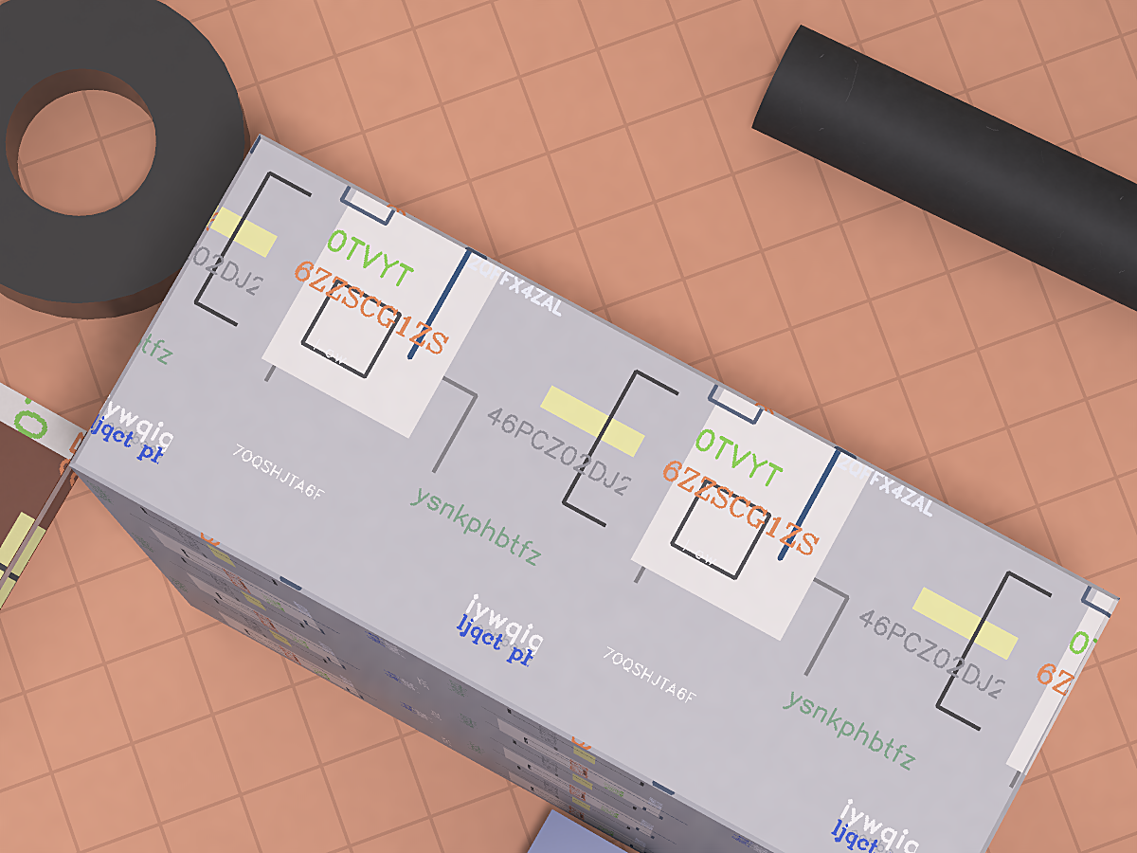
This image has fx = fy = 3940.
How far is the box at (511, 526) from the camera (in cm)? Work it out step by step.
Physical span ≈ 15.8 cm
Edges: (146, 329), (1013, 797)
Apparent span = sqrt((1013 - 146)^2 + (797 - 329)^2) = 985 px
Depth = focal length * physical span / apparent span = 3940 * 15.8 / 985 = 63.2 cm
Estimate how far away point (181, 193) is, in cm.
83.5
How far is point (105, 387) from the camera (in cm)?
84.8
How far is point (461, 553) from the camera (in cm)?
63.1
